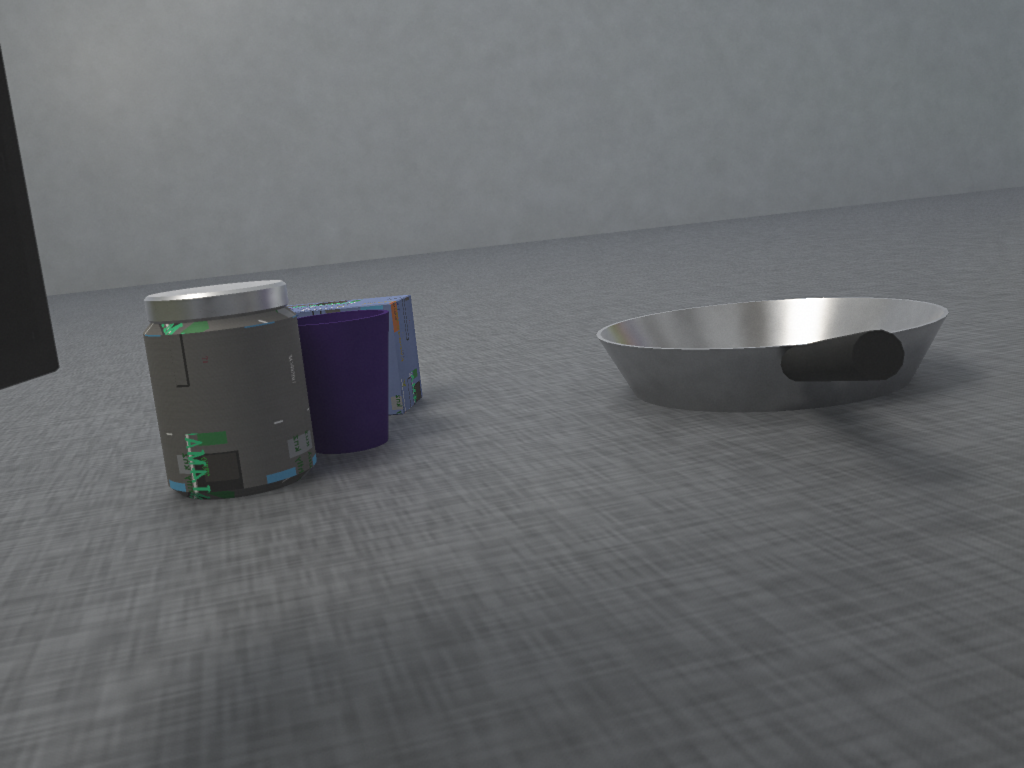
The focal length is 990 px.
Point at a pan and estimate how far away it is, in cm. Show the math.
Position in the image: (774, 366)
Opposite edges: (616, 365), (929, 346)
Span in the image = √((929 − 616)² + (365 − 346)²) = 314 px
True span ≈ 20.1 cm
Distance = focal length × true span ÷ span in the image = 990 × 20.1 ÷ 314 = 63.4 cm
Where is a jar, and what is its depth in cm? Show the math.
Position in the image: (229, 389)
Opposite edges: (214, 285), (244, 495)
Span in the image = √((244 − 214)² + (495 − 285)²) = 212 px
True span ≈ 11.5 cm
Distance = focal length × true span ÷ span in the image = 990 × 11.5 ÷ 212 = 53.7 cm
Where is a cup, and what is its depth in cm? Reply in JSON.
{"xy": [347, 378], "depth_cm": 61.1}
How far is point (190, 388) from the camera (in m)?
0.530
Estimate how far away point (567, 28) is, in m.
3.678
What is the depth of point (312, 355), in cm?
60.7
